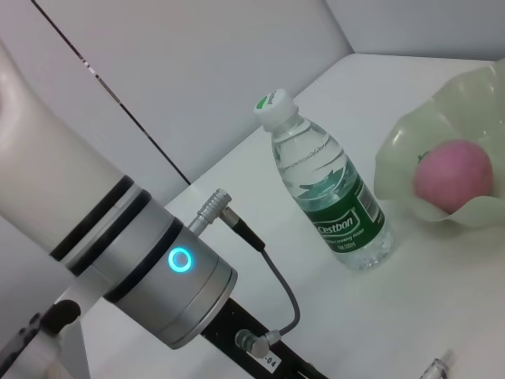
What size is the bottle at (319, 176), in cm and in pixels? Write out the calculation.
Real size ~ 17.9 cm
Edge pixels: (266, 95), (377, 263)
Apparent size = sqrt((377 - 266)**2 + (263 - 95)**2) = 201 px
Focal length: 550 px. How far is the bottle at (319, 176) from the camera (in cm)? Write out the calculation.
Distance from the camera = focal length * real size / apparent size = 550 * 17.9 / 201 = 49.0 cm
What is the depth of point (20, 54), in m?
0.775
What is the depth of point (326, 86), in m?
0.901
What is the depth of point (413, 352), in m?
0.406
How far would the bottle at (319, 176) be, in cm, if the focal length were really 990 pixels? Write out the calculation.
Distance from the camera = focal length * real size / apparent size = 990 * 17.9 / 201 = 88.2 cm
